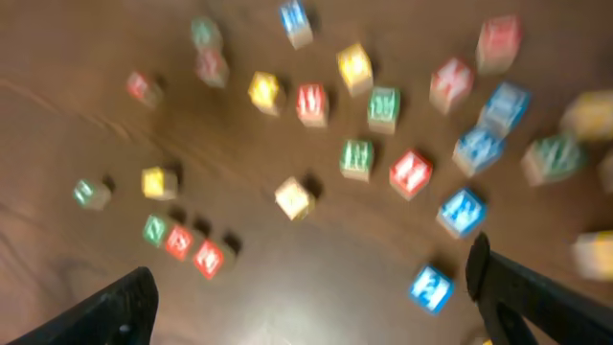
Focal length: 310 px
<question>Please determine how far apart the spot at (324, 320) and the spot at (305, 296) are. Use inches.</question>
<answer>about 1.2in</answer>
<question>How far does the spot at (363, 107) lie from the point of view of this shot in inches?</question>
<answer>about 14.5in</answer>
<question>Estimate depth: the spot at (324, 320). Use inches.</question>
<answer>about 13.1in</answer>
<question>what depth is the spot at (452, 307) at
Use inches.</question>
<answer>about 11.7in</answer>
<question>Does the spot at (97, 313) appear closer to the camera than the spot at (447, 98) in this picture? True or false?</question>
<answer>true</answer>
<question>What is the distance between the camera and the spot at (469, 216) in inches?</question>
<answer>about 11.2in</answer>
